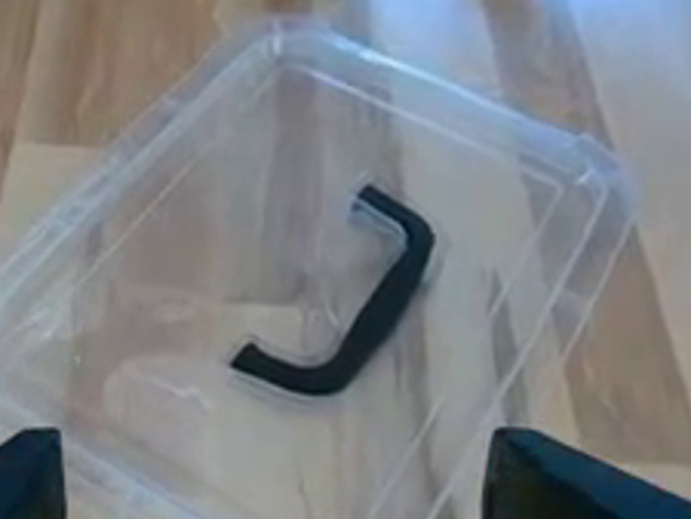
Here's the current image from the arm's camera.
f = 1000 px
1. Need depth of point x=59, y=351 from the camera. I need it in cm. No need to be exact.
35 cm from the camera.
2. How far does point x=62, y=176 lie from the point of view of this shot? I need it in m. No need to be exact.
It's roughly 0.41 m from the lens.
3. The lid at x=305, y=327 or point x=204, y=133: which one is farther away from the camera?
Farther: point x=204, y=133
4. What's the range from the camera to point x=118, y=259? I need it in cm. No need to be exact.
I'd estimate 38 cm.
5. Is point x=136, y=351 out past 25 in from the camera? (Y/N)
N
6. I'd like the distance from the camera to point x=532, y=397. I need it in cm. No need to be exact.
38 cm or so.
